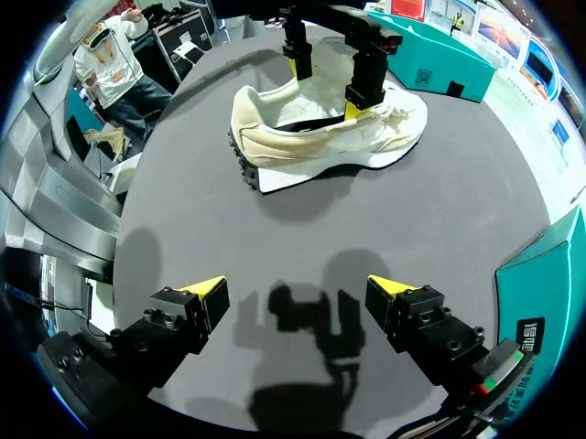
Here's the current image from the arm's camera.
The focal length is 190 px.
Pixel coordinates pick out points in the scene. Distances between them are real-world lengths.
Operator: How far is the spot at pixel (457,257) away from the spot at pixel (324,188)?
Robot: 200 mm
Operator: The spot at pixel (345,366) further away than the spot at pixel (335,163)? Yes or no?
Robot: No
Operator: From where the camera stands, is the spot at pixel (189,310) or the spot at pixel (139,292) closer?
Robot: The spot at pixel (189,310)
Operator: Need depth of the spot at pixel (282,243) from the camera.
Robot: 216 mm
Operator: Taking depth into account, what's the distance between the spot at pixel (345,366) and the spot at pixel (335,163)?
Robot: 236 mm
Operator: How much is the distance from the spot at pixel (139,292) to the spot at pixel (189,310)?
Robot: 252 mm
